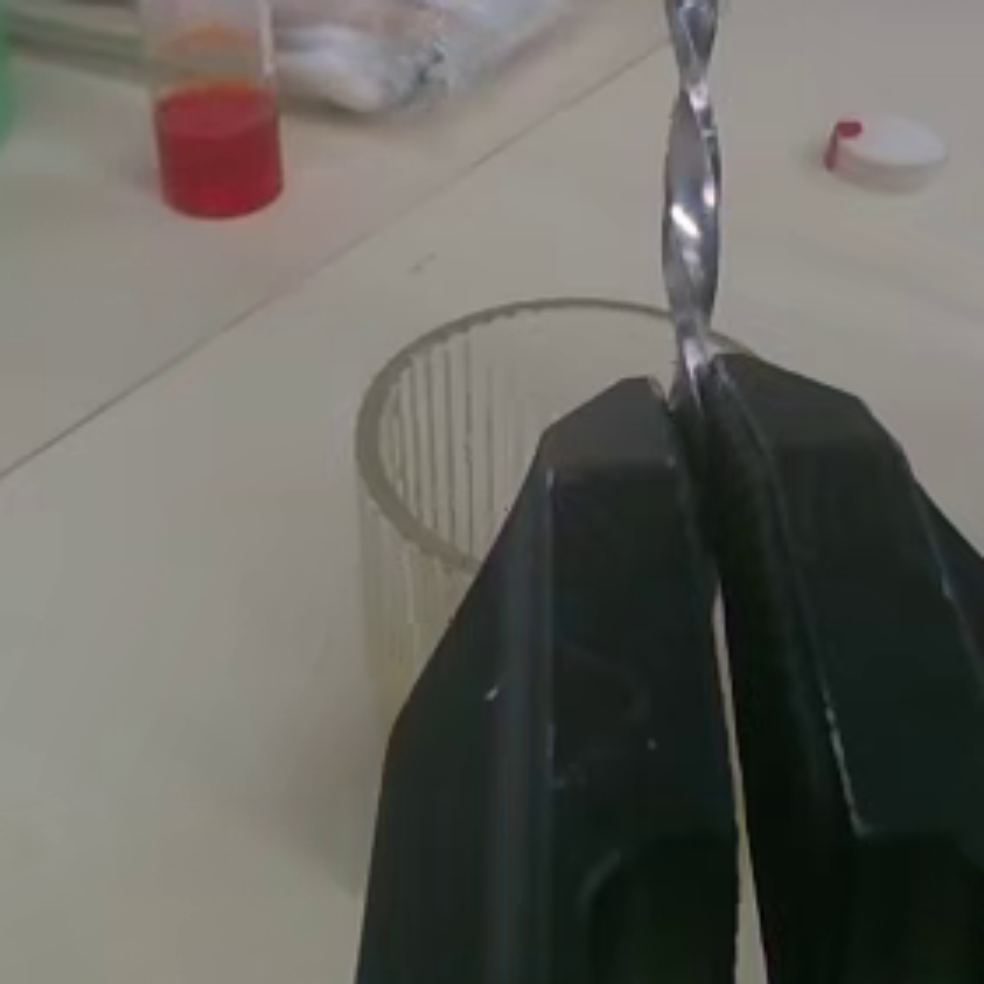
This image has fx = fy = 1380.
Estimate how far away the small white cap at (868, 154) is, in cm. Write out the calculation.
Physical span ≈ 3.8 cm
Edges: (824, 154), (943, 154)
Span in pixels = 943 - 824 = 119 px
Distance = focal length * physical span / span in pixels = 1380 * 3.8 / 119 = 44.1 cm
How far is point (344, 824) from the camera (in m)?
0.246
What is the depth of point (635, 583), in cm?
6.6
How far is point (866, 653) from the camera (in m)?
0.064
